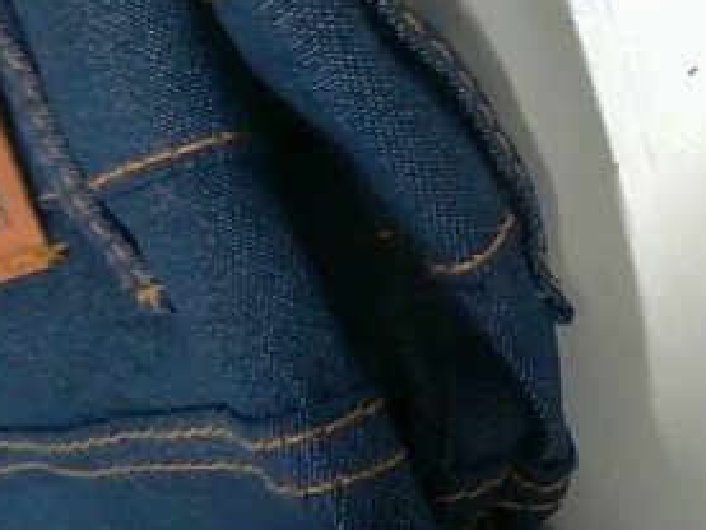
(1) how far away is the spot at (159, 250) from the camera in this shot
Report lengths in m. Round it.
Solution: Its depth is about 0.12 m.
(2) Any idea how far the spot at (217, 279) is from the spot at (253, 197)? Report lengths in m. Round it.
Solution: They're about 0.01 m apart.
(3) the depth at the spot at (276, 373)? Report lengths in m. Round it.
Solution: That's 0.12 m.
